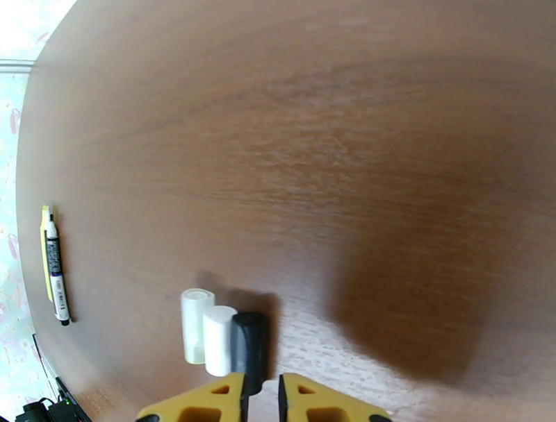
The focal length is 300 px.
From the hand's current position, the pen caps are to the left.
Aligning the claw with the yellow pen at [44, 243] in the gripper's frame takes 10.4 in to the left and 1.8 in down.
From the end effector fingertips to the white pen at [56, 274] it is 11.7 in.
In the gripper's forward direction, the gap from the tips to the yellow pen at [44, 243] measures 6.5 in.
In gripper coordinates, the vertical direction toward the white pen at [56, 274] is down.
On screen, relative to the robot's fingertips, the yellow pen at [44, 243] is higher.
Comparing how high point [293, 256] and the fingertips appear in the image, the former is higher.
